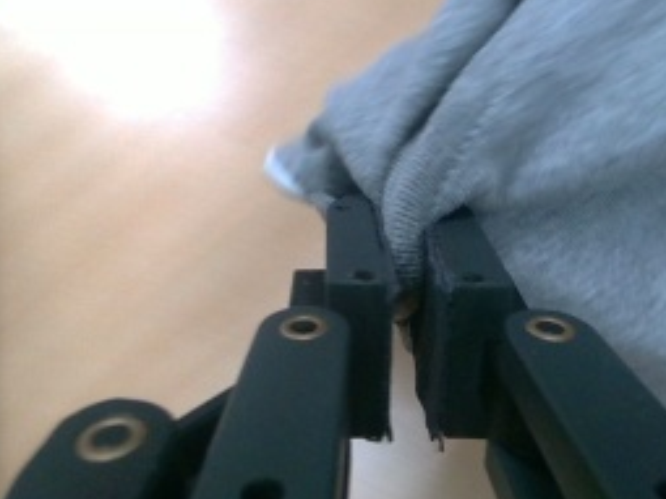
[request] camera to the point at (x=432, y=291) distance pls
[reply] ~9.4 cm
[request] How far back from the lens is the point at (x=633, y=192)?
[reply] ~14.3 cm
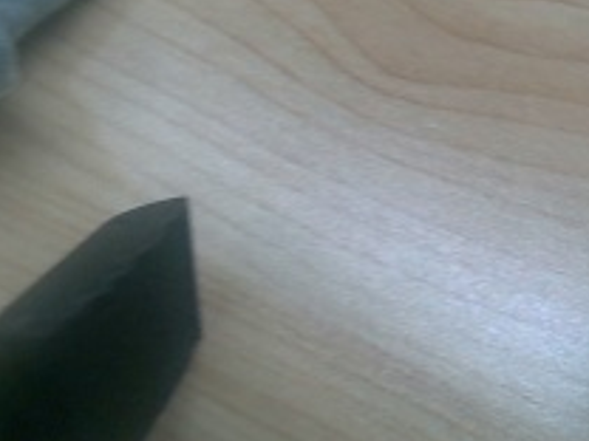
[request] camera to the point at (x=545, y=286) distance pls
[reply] ~10.0 cm
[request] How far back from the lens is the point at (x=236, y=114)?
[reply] ~12.1 cm
